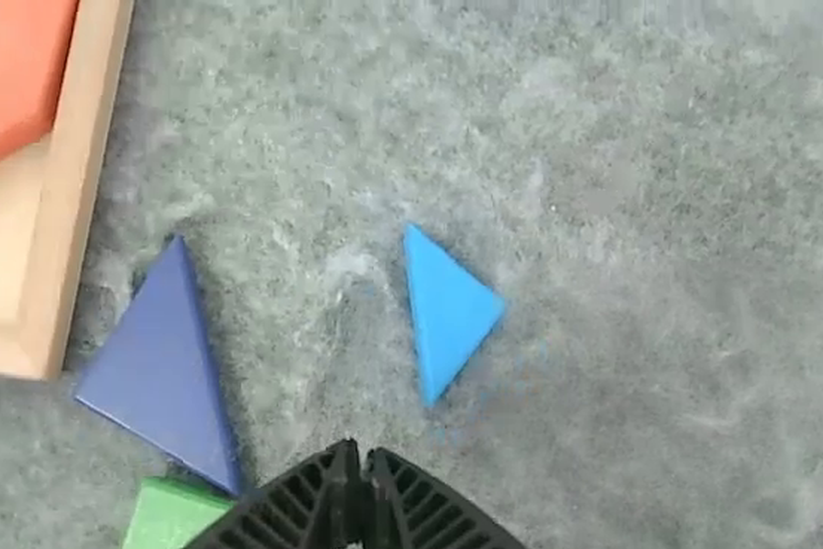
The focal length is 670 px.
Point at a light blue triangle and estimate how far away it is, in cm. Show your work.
Location: (454, 311)
Opposite edges: (413, 316), (503, 305)
Size in pixels = √((503 - 413)² + (316 - 305)²) = 91 px
True size ≈ 2.4 cm
Distance from the camera = focal length × true size / size in pixels = 670 × 2.4 / 91 = 17.7 cm
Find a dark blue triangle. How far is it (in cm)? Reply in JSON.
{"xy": [151, 380], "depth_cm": 16.7}
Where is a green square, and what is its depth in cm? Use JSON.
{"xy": [174, 512], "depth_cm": 16.4}
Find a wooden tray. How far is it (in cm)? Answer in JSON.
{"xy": [2, 237], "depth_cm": 16.7}
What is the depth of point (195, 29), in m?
0.181
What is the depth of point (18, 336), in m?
0.165
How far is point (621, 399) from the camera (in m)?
0.188
